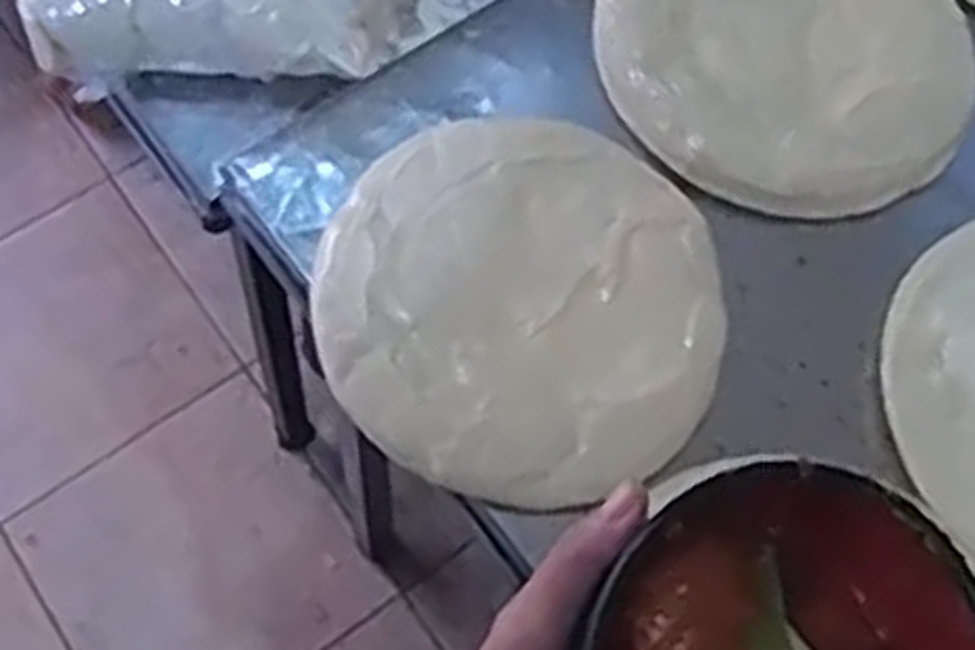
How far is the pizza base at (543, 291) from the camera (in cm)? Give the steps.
Edge pixels: (309, 315), (727, 315)
Physical size: about 20.1 cm
Size in pixels = 727 - 309 = 418 px
Focal length: about 1310 px
Distance = focal length * physical size / size in pixels = 1310 * 20.1 / 418 = 63.0 cm
